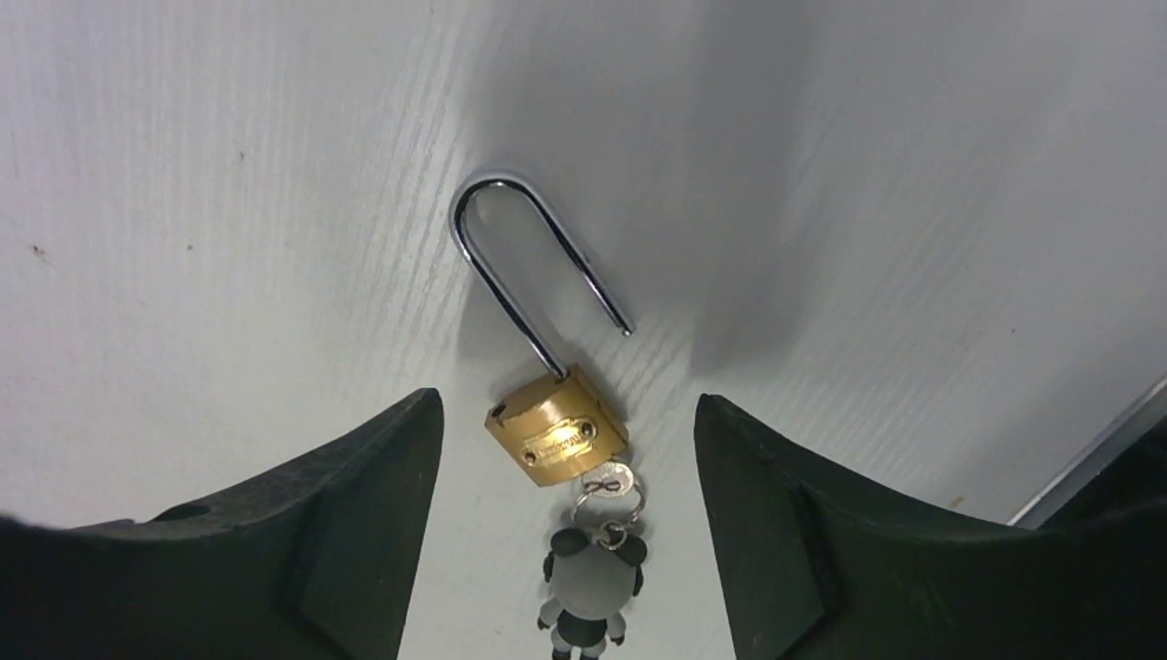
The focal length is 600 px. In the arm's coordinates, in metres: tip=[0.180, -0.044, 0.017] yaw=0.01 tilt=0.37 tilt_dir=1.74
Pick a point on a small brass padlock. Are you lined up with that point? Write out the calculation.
Small brass padlock: at (556, 431)
Where the gripper would land: (568, 391)
Gap right in the picture ≈ -0.003 m
Gap up in the picture ≈ -0.010 m
Picture right, in the arm's axes = (cos(yaw), sin(yaw)) = (cos(0.01), sin(0.01)) = (1.000, 0.010)
Picture up, in the arm's axes = (-sin(yaw), cos(yaw)) = (-0.010, 1.000)
Move = gap right × picture right + gap up × picture up = -0.003 × (1.000, 0.010) + (-0.010) × (-0.010, 1.000) = (-0.003, -0.010) m
Goal = tip + move = (0.180, -0.044) + (-0.003, -0.010) = (0.177, -0.054) m
Length of the move = √((-0.003)² + (-0.010)²) = 0.010 m
Lined up (within 0.02 m)? 0.010 < 0.02, so yes
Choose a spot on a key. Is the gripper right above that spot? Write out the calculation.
Key: at (607, 484)
Where the gripper would land: (568, 391)
Gap right in the picture ≈ 0.011 m
Gap up in the picture ≈ -0.039 m
Picture right, in the arm's axes = (cos(yaw), sin(yaw)) = (cos(0.01), sin(0.01)) = (1.000, 0.010)
Picture up, in the arm's axes = (-sin(yaw), cos(yaw)) = (-0.010, 1.000)
Move = gap right × picture right + gap up × picture up = 0.011 × (1.000, 0.010) + (-0.039) × (-0.010, 1.000) = (0.011, -0.039) m
Goal = tip + move = (0.180, -0.044) + (0.011, -0.039) = (0.191, -0.083) m
Length of the move = √(0.011² + (-0.039)²) = 0.041 m
Lined up (within 0.02 m)? 0.041 ≥ 0.02, so no
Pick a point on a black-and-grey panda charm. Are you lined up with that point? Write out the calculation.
Black-and-grey panda charm: at (589, 591)
Where the gripper would land: (568, 391)
Gap right in the picture ≈ 0.006 m
Gap up in the picture ≈ -0.071 m
Picture right, in the arm's axes = (cos(yaw), sin(yaw)) = (cos(0.01), sin(0.01)) = (1.000, 0.010)
Picture up, in the arm's axes = (-sin(yaw), cos(yaw)) = (-0.010, 1.000)
Move = gap right × picture right + gap up × picture up = 0.006 × (1.000, 0.010) + (-0.071) × (-0.010, 1.000) = (0.007, -0.071) m
Goal = tip + move = (0.180, -0.044) + (0.007, -0.071) = (0.187, -0.115) m
Length of the move = √(0.007² + (-0.071)²) = 0.071 m
Lined up (within 0.02 m)? 0.071 ≥ 0.02, so no
